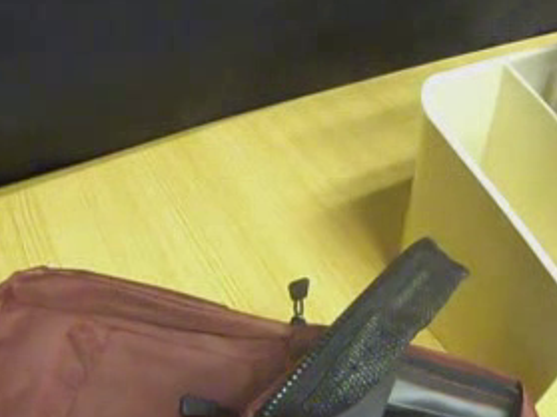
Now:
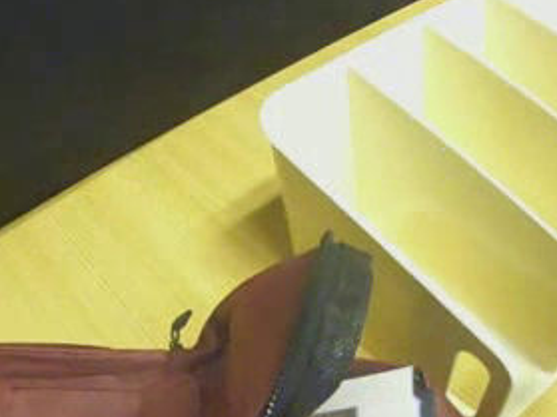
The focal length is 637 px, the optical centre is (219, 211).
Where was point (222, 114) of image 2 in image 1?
[339, 98]
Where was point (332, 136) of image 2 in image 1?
[470, 131]
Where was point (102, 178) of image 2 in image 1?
[206, 135]
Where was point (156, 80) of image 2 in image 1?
[291, 47]
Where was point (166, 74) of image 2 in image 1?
[302, 44]
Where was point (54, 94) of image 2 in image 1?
[193, 36]
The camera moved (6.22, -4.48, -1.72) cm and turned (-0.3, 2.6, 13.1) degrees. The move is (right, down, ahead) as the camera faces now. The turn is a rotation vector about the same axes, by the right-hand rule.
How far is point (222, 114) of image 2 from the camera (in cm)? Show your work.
In image 1: (339, 98)
Lens distortion: too large to triangulate
Estimated depth: about 72.3 cm
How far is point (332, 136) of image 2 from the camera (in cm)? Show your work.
In image 1: (470, 131)
Lens distortion: too large to triangulate
Estimated depth: about 47.5 cm
